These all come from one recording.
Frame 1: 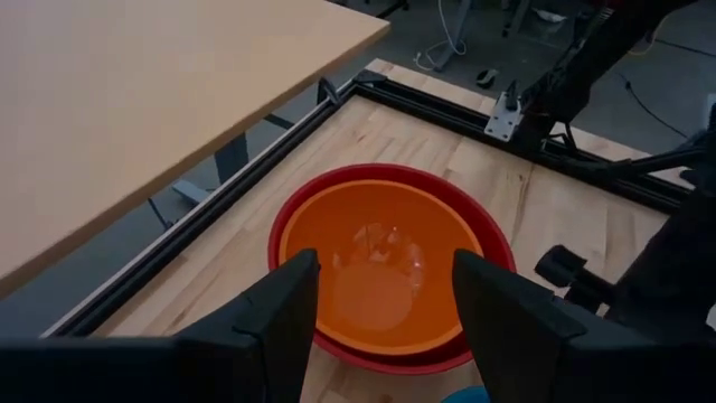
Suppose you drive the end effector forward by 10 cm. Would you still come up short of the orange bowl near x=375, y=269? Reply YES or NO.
YES
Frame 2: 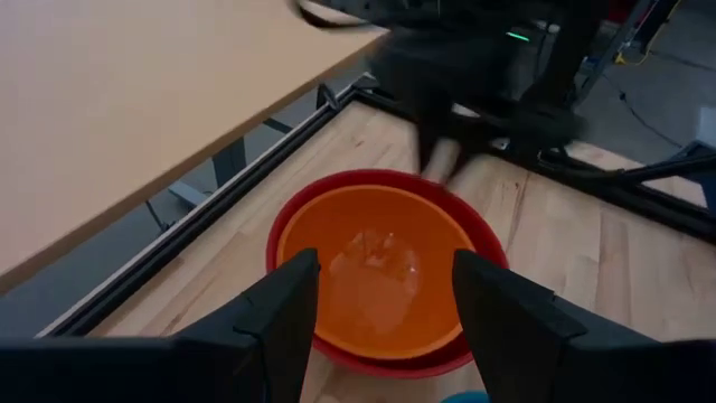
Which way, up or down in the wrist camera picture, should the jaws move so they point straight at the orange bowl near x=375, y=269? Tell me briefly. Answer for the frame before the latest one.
Shift down.
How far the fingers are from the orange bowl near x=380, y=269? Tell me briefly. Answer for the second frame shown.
36.2 cm from the fingertips.
